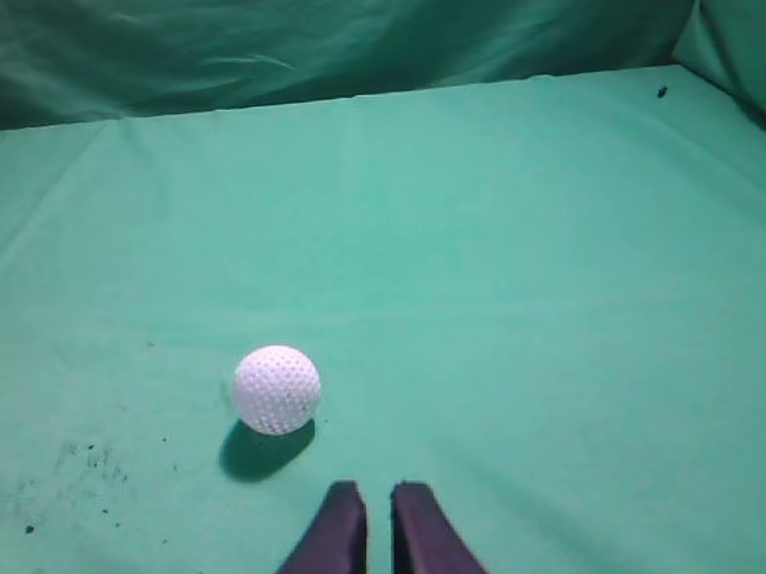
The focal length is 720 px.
I need to line up with the ball. How far sideways?
A: left 0.038 metres
B: right 0.038 metres
Answer: A: left 0.038 metres
Along the gripper's axis, how far is the ball ahead of the jaws?
A: 0.050 metres
B: 0.169 metres
C: 0.092 metres
Answer: B: 0.169 metres
